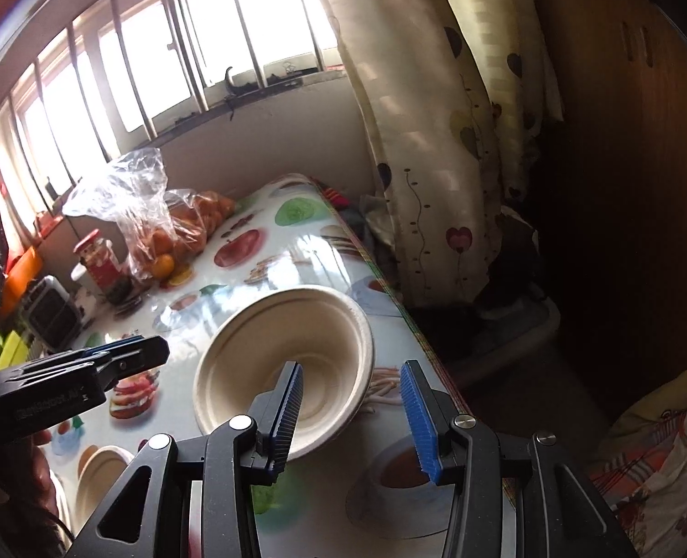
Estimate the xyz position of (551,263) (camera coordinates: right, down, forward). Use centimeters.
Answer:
(58.7, -5.3, 63.6)

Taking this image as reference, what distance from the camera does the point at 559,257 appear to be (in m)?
0.602

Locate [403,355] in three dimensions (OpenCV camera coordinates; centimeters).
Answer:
(4.5, 5.7, 20.2)

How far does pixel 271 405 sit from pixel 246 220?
43.7 centimetres

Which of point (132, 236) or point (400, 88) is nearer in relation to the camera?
point (400, 88)

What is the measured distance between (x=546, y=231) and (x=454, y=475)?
0.802 meters

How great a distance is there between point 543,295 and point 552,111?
1.582 feet

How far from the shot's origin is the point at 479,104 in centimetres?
33.1

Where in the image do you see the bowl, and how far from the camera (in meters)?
(270, 339), 0.214 meters

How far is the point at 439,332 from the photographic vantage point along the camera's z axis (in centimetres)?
54.4

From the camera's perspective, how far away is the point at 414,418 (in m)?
0.088

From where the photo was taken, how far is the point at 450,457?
64 millimetres

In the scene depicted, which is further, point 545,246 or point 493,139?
point 545,246

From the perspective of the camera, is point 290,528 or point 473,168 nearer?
point 290,528

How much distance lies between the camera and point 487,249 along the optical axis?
15.85 inches

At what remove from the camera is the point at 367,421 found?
0.554 feet

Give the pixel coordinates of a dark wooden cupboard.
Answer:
(624, 168)

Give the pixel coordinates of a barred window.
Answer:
[168, 68]

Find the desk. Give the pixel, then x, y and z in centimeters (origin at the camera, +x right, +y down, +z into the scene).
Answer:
(314,260), at (-3.3, -2.1, 31.4)

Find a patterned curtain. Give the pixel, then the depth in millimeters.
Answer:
(432, 146), 350 millimeters

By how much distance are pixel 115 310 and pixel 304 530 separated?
1.562 ft

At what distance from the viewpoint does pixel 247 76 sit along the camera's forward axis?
0.510 m
